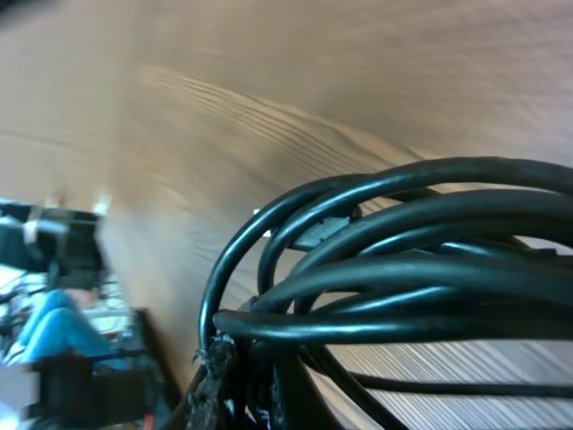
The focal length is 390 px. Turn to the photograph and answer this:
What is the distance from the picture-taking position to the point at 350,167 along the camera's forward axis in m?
0.301

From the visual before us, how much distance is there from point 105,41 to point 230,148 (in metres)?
0.563

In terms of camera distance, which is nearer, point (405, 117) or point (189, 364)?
point (405, 117)

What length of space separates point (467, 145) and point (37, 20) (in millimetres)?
846

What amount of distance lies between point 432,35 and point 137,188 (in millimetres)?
592

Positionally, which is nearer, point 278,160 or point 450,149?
point 450,149

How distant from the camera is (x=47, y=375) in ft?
1.299

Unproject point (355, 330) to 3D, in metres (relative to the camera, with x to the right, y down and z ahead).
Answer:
(0.012, 0.020, 0.067)

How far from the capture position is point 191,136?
0.547 metres

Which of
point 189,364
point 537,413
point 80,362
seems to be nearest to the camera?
point 537,413

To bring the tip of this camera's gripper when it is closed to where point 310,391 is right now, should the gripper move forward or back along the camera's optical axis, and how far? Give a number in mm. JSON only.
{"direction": "back", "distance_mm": 28}

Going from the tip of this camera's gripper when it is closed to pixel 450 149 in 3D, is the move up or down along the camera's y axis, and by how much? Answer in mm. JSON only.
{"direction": "up", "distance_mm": 74}

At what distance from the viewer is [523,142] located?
20.9cm

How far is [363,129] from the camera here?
0.971 feet

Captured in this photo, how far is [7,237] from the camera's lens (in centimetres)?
304.8

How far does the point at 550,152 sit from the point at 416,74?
0.335 ft

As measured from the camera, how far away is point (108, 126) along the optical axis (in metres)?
0.871

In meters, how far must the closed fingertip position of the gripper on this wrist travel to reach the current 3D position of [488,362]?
0.165

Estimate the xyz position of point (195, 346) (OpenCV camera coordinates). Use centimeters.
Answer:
(-11.1, 15.9, 46.2)

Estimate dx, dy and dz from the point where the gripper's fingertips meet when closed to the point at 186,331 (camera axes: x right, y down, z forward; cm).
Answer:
(-12.1, 11.3, 39.0)

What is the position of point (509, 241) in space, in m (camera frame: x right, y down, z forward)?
(0.042, 0.005, 0.076)

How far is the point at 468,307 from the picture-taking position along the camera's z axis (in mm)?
65

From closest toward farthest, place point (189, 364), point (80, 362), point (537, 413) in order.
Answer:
point (537, 413), point (80, 362), point (189, 364)

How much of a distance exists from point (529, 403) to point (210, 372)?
7.45 inches

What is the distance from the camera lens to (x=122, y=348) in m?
0.577

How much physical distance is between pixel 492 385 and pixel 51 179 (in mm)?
929

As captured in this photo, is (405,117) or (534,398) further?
(405,117)
